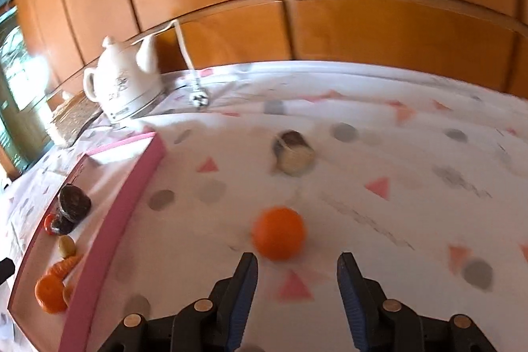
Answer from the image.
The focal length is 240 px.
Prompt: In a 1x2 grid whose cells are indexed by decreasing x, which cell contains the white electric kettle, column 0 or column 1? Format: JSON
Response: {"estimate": "column 1"}

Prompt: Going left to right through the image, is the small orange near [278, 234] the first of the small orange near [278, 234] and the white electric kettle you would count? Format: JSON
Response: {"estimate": "no"}

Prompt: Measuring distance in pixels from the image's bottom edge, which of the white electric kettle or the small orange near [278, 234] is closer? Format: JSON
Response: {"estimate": "the small orange"}

